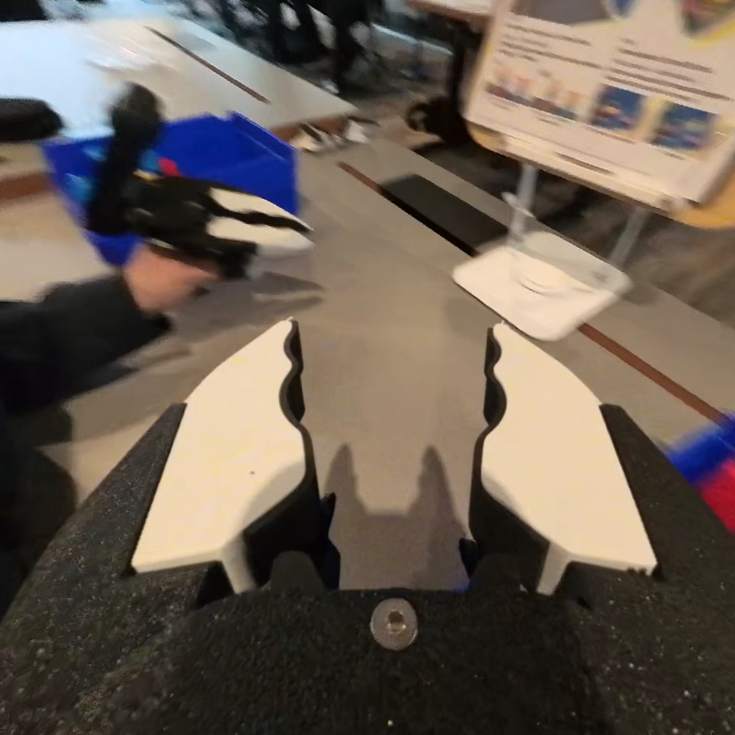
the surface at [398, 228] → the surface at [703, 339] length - 18 inches
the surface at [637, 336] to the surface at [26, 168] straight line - 38 inches
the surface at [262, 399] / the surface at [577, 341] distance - 19 inches
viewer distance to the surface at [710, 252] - 70 inches
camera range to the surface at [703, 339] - 18 inches
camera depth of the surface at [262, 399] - 4 inches
